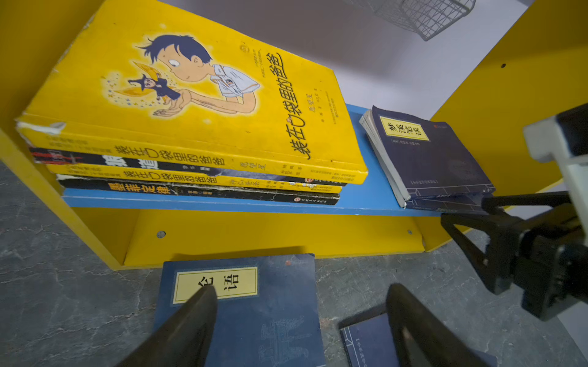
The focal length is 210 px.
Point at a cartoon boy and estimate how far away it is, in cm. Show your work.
Pixel: (178, 51)
Edge pixels: (152, 41), (252, 111)
Span in the image = √((252 − 152)² + (111 − 41)²) = 122 px
Real span ≈ 9.2 cm
Distance = focal length × real span ÷ span in the image = 210 × 9.2 ÷ 122 = 15.8 cm
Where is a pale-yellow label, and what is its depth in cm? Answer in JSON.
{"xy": [233, 282], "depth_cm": 25.5}
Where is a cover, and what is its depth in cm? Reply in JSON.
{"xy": [162, 87], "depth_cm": 14.4}
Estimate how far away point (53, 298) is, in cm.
21.2
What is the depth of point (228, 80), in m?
0.172
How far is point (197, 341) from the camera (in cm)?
8.2
